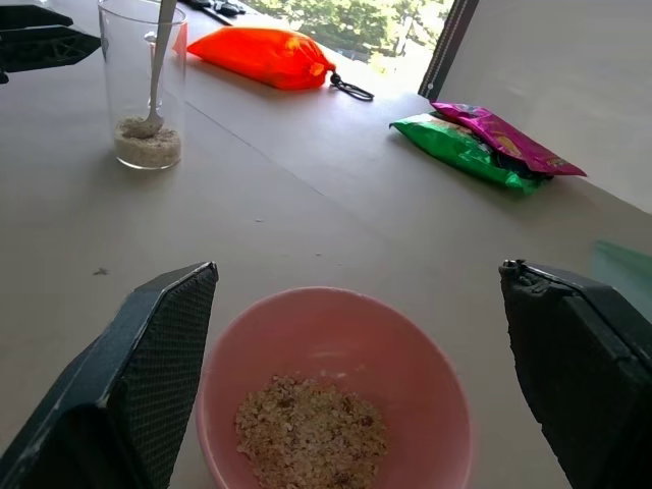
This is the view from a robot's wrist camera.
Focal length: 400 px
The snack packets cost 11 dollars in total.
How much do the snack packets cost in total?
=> They cost 11 dollars in total.
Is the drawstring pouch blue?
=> No, the drawstring pouch is bright orange.
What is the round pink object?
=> It is a bowl with a grainy, flaky food in it.
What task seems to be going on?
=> The gripper seems to be handling or reaching for a bowl of dry, grainy food.
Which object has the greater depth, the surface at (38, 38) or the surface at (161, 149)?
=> the surface at (161, 149)
